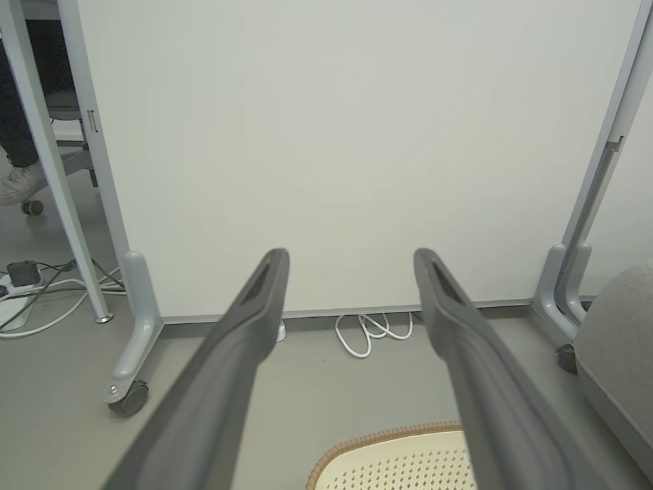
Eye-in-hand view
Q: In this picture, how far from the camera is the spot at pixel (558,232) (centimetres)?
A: Approximately 73.7 centimetres.
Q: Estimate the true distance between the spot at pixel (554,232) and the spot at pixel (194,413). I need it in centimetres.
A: Approximately 88.0 centimetres.
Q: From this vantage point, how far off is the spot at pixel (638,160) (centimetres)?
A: Approximately 65.9 centimetres.
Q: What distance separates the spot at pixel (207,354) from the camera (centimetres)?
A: Approximately 7.6 centimetres.
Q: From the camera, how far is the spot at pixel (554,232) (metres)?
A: Approximately 0.736 metres.
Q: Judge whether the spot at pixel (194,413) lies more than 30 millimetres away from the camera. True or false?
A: True.
